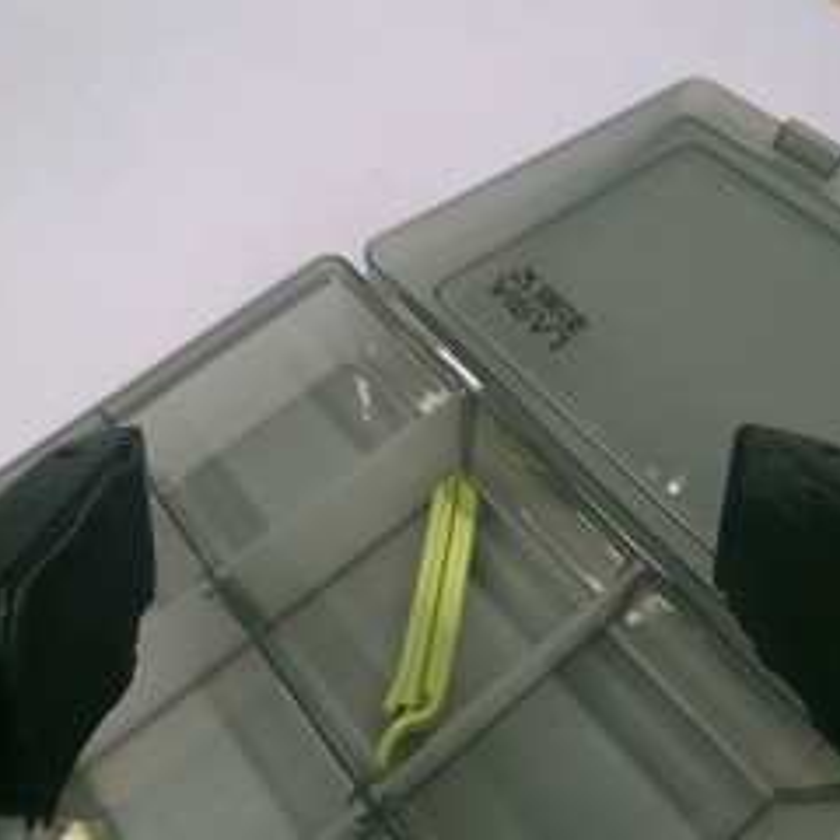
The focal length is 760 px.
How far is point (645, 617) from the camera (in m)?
0.169
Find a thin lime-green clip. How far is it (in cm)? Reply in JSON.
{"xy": [432, 607], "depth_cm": 17.2}
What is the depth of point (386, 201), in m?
0.242
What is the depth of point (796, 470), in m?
0.077
